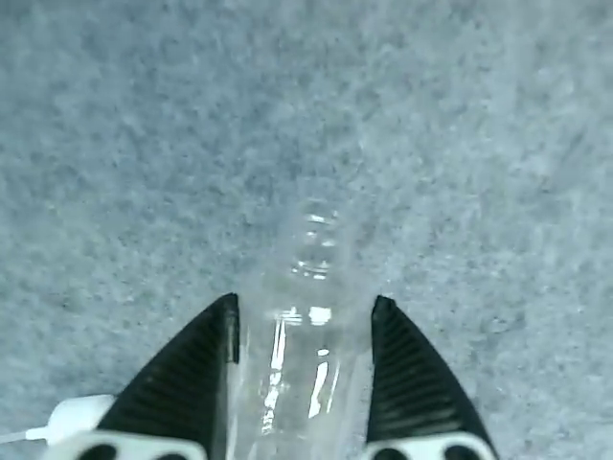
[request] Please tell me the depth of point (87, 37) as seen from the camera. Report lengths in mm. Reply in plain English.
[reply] I'd say 116 mm.
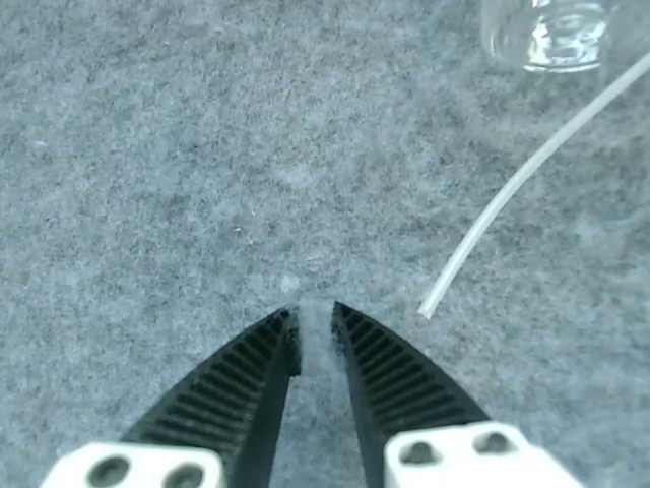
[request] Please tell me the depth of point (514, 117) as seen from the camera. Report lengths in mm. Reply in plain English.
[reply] I'd say 126 mm.
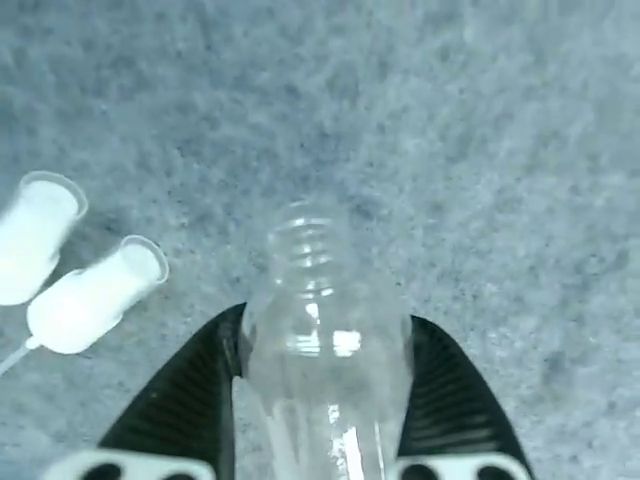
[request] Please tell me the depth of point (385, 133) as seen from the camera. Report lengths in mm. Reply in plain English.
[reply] I'd say 125 mm.
